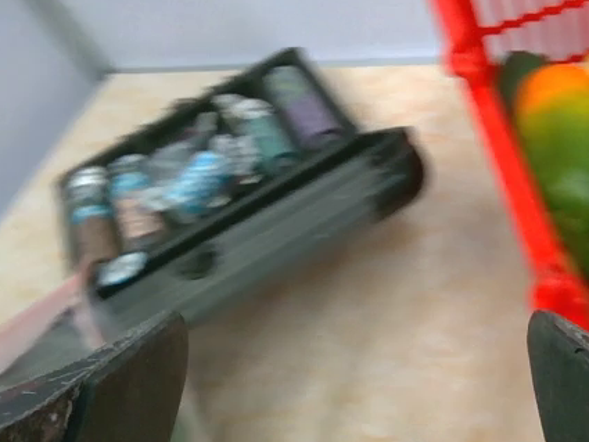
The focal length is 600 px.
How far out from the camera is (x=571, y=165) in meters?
0.325

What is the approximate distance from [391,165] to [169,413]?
281 mm

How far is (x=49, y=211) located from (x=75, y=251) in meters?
0.201

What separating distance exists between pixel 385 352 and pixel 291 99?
0.304 meters

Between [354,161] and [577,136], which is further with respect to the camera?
[354,161]

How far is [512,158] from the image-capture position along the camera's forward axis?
0.279 m

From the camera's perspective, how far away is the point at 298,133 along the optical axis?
0.628 m

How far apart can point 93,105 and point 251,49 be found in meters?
0.262

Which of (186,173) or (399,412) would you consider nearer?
(399,412)

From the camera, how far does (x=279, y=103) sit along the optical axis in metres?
0.673

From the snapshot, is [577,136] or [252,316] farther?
[252,316]

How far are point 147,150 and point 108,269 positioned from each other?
12.93 inches

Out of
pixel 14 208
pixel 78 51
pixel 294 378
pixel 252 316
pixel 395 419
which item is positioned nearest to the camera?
pixel 395 419

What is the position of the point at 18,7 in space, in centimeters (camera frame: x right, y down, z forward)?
(-39.0, -30.5, 92.0)

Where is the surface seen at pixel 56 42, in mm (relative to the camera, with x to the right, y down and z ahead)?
(-360, -273, 975)

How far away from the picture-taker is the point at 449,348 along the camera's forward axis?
1.581ft

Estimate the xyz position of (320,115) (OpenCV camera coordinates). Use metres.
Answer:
(0.029, -0.109, 0.628)

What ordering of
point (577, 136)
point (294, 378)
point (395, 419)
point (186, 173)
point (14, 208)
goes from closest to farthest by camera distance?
point (577, 136), point (395, 419), point (294, 378), point (186, 173), point (14, 208)

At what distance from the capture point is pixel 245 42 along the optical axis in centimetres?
85.8

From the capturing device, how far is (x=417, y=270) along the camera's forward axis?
1.775 ft

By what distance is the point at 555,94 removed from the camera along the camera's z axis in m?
0.349

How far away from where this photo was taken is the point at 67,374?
0.337ft

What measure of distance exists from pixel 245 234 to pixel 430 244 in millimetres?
224
